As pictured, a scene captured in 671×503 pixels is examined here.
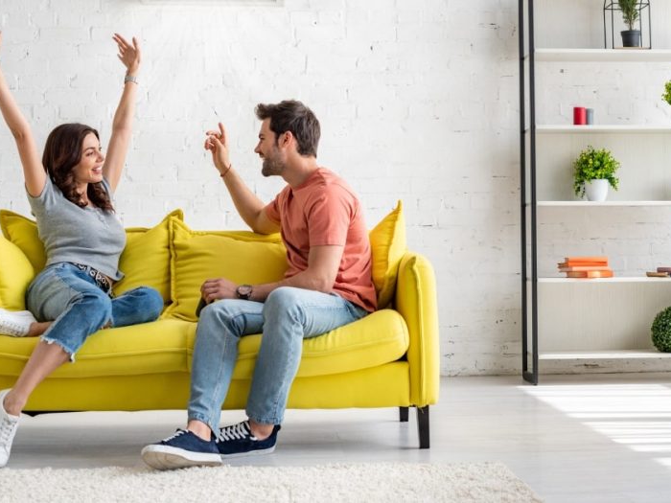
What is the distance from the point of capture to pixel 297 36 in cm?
452

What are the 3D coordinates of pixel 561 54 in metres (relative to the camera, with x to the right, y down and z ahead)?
(1.09, -0.95, 4.38)

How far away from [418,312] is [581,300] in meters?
2.08

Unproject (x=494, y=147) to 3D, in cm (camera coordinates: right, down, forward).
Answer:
(80, -53, 459)

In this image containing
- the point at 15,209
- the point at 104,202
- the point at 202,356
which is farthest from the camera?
the point at 15,209

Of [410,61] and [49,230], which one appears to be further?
[410,61]

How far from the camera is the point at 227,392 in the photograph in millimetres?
2748

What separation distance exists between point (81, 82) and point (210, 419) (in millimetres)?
2439

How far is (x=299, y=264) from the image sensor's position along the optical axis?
2.98m

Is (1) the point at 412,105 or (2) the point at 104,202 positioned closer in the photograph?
(2) the point at 104,202

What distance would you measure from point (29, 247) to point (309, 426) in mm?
1175

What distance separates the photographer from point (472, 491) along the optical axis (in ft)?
7.50

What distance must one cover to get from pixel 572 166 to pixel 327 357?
7.74 ft

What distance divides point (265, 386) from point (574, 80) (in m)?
2.76

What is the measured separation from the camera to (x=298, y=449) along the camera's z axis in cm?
288

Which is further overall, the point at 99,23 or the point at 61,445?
the point at 99,23

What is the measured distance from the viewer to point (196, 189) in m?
4.49

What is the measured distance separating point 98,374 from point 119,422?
710mm

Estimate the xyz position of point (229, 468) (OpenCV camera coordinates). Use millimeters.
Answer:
(-295, 606, 2531)

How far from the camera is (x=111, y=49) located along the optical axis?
446cm

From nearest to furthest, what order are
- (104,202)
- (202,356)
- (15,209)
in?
(202,356), (104,202), (15,209)

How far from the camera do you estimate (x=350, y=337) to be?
9.11 feet

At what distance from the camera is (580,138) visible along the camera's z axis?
4.61m
